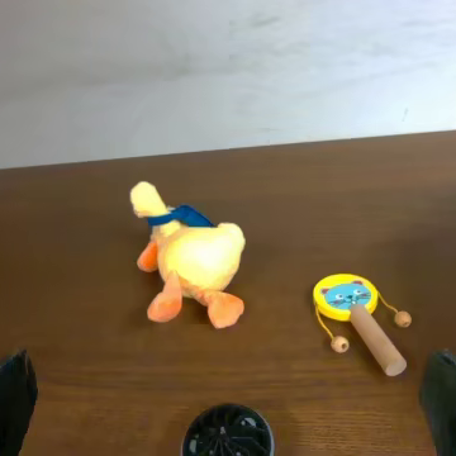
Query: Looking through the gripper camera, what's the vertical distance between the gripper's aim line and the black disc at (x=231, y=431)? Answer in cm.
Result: 13.5 centimetres down
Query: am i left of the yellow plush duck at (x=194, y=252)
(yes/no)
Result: No
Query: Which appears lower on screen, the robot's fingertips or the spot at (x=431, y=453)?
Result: The spot at (x=431, y=453)
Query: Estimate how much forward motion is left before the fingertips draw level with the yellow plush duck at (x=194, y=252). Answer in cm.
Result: 22.2 centimetres
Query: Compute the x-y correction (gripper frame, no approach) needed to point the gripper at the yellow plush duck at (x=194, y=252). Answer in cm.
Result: 3.0 centimetres left; 9.2 centimetres down
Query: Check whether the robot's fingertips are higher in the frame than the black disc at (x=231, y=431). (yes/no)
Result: Yes
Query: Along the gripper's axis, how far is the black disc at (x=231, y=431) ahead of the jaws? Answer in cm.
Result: 8.9 centimetres
